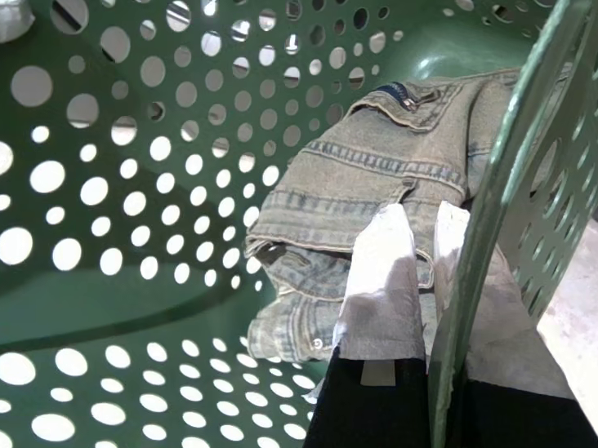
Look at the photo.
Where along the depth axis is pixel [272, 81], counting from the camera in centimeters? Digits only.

34.9

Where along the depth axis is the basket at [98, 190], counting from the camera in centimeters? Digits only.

28.6

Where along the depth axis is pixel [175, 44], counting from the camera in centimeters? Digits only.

28.4

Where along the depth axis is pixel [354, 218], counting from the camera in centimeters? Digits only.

35.8

